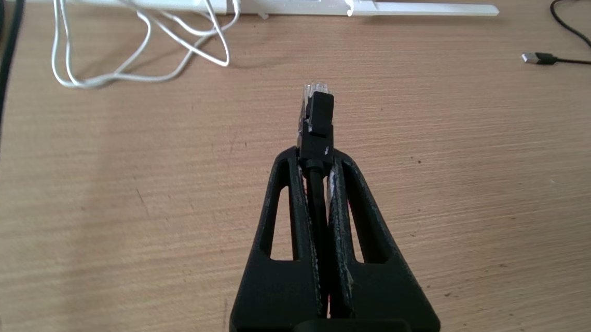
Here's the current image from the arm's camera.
Depth of the surface at (x=295, y=103) minus depth of the surface at (x=178, y=306)?
(a) 181 mm
(b) 256 mm
(c) 127 mm
(d) 89 mm
Answer: d
i need the depth for the surface at (x=396, y=63)
(a) 542 mm
(b) 169 mm
(c) 94 mm
(d) 303 mm
Answer: d
What is the depth value of the surface at (x=476, y=221)?
(a) 229 mm
(b) 411 mm
Answer: a
